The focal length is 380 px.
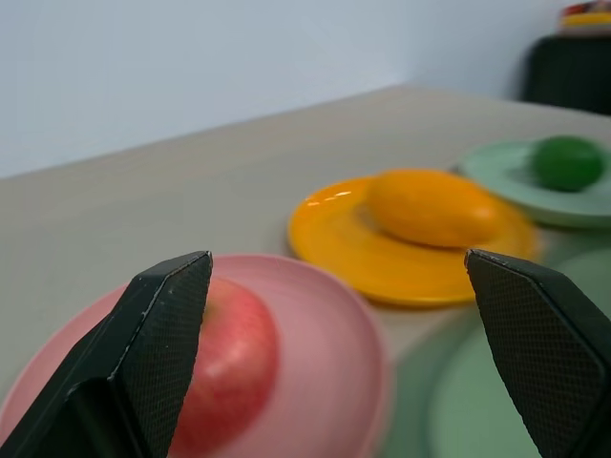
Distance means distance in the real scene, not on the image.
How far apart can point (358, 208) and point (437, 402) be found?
205 mm

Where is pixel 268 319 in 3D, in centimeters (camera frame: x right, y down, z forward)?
(-1.9, 4.6, 19.7)

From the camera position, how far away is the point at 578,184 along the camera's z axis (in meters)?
0.349

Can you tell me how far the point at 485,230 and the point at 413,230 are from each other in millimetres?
53

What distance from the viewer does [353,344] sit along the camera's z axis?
0.208m

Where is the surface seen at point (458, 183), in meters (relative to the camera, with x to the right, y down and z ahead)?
(0.121, -0.037, 0.299)

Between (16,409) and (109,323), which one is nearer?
(109,323)

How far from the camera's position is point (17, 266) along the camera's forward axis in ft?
1.073

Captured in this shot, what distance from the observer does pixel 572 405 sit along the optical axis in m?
0.061

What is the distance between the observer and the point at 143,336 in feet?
0.210

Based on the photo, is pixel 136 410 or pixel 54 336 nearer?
pixel 136 410

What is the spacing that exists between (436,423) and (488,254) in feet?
0.380

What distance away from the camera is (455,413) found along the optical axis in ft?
0.577

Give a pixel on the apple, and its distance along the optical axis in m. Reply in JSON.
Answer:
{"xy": [230, 363], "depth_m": 0.165}

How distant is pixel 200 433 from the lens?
0.530ft

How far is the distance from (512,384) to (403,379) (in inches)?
4.95

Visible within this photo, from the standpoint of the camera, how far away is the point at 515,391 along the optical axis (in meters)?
0.078

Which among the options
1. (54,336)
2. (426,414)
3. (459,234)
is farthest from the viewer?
(459,234)
